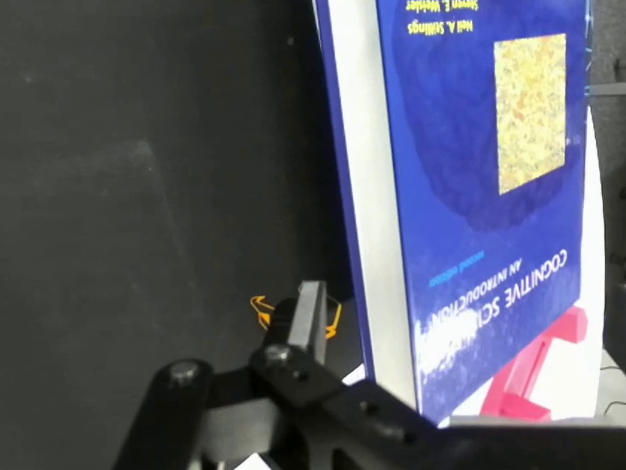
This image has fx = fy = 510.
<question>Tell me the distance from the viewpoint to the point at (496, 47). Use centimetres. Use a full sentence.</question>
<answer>The point at (496, 47) sits 23.2 cm from the camera.</answer>
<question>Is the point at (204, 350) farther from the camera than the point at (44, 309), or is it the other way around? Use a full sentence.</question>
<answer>Of the point at (204, 350) and the point at (44, 309), the more distant from the viewpoint is the point at (204, 350).</answer>
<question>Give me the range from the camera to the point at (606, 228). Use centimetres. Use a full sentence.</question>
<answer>The camera sees the point at (606, 228) at a depth of 241.5 cm.</answer>
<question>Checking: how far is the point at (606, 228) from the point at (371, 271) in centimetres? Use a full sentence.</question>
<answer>The Euclidean distance from the point at (606, 228) to the point at (371, 271) measures 260.7 cm.</answer>
